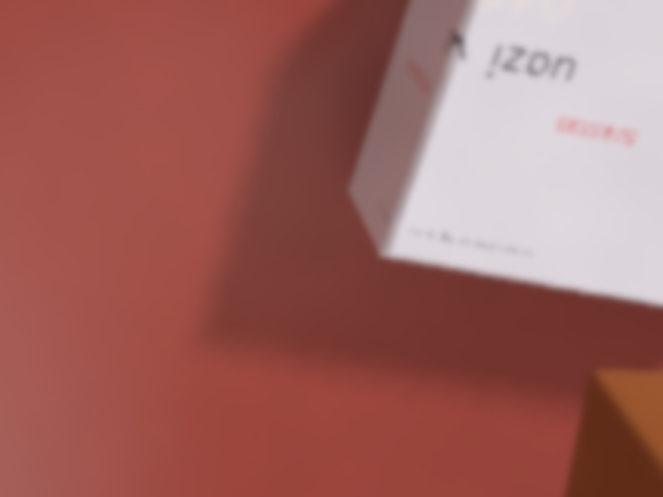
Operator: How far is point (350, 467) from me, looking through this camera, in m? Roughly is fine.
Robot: Roughly 0.21 m from the viewpoint.
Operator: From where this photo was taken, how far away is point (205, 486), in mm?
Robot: 211 mm from the camera.
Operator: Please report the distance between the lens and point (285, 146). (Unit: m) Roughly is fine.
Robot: It's about 0.18 m away.
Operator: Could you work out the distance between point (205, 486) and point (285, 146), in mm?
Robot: Roughly 65 mm in a straight line.
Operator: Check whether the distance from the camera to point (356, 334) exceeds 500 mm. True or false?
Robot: False
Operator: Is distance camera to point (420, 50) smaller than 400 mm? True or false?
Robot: True
